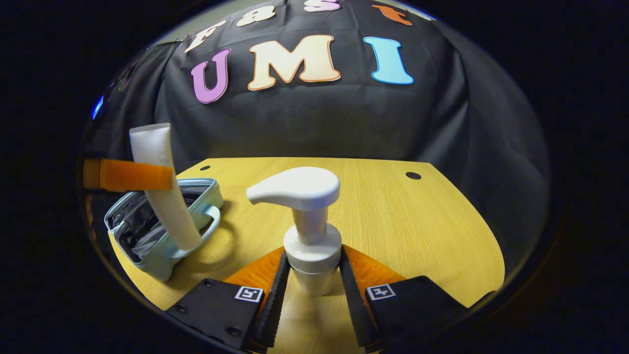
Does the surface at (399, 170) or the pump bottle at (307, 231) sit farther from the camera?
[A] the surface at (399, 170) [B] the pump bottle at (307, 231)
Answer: A
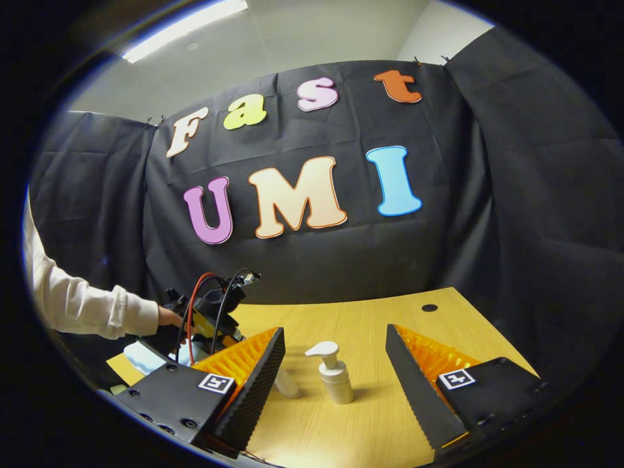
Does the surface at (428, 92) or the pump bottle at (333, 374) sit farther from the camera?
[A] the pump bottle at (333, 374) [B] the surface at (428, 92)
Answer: B
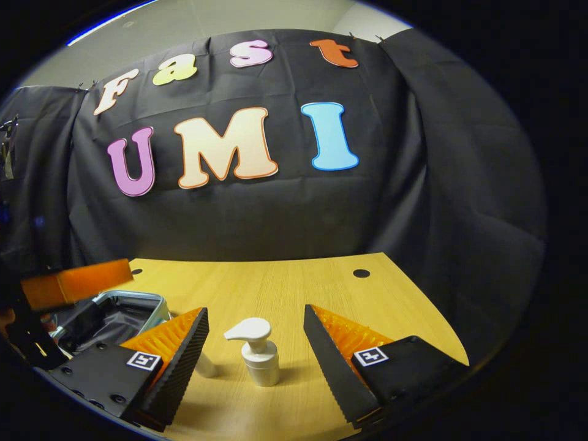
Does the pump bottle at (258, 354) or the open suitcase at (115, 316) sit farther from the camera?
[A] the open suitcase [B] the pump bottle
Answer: A
